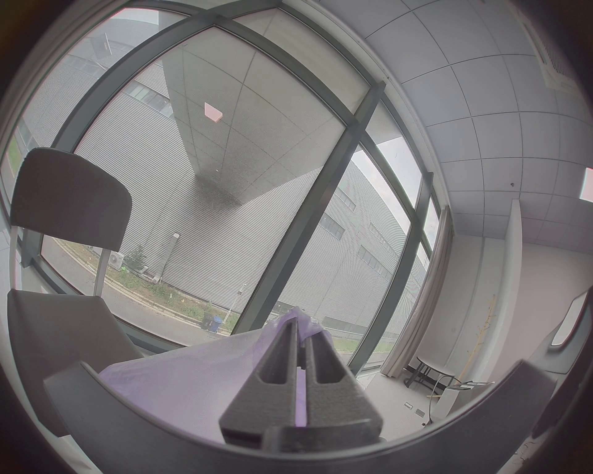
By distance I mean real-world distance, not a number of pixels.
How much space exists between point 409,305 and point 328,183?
2139mm

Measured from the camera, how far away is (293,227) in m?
0.946

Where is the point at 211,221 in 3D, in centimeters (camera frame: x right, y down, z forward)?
(-44.7, -8.9, 77.4)

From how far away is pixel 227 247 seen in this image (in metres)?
0.829

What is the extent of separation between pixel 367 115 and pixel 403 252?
1493mm

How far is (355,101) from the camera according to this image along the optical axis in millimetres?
1085

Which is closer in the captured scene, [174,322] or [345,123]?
[174,322]

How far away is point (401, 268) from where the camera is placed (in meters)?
1.598

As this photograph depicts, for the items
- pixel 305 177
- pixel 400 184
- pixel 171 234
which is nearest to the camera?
pixel 171 234

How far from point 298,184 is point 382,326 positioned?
162.6 cm

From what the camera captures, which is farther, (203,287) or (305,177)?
(305,177)

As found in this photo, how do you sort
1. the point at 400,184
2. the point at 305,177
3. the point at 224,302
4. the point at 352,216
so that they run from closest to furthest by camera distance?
the point at 224,302
the point at 305,177
the point at 352,216
the point at 400,184

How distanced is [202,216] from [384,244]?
152.8cm

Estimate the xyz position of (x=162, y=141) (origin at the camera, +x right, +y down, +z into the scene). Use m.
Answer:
(-0.699, -0.503, 0.594)

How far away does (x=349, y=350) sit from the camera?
1.414m

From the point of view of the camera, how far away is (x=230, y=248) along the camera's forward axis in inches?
32.96

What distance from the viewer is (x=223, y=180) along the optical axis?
77.2cm

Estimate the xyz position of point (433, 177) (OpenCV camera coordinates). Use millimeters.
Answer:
(1946, -867, 1760)

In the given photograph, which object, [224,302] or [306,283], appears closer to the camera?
[224,302]

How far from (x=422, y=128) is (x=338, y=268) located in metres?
1.913

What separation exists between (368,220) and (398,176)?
754 millimetres

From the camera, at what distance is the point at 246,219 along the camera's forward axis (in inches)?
33.88

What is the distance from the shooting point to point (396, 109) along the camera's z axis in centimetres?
136.1
